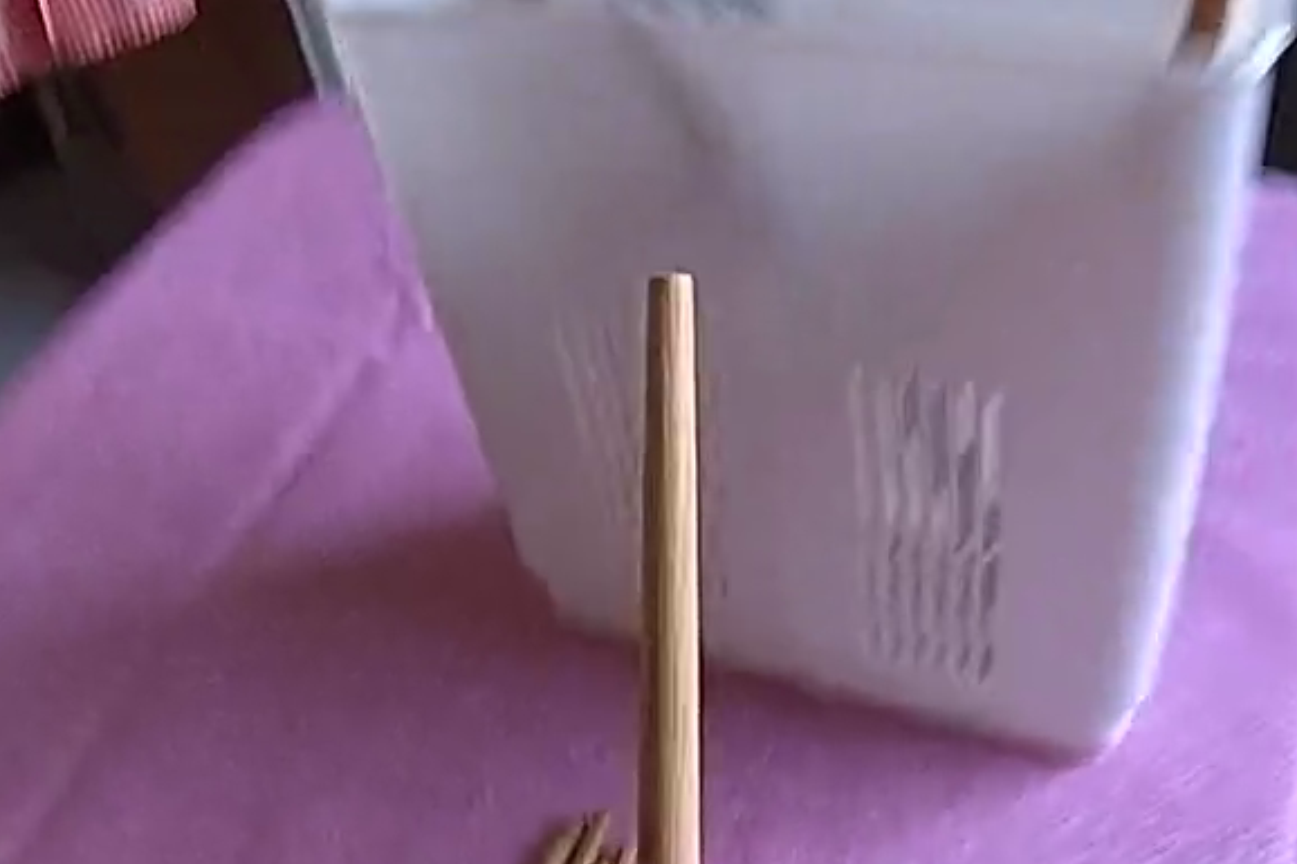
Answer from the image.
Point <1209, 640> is 0 cm above the table.
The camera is 23 cm above the table.
